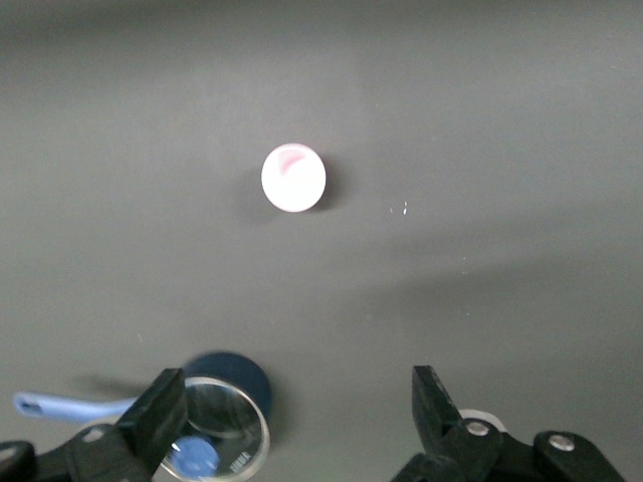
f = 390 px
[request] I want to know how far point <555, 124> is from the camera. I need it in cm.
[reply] 51.6
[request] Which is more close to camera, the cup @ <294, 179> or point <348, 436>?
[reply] cup @ <294, 179>
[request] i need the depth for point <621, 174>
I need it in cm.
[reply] 52.8
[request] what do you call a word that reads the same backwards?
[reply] a palindrome
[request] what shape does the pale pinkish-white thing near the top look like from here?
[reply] round, roughly circular
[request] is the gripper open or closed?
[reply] The gripper is open, with its two fingers spread wide apart.
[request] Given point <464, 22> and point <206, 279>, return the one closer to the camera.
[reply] point <464, 22>
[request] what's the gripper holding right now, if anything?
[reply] nothing clearly held
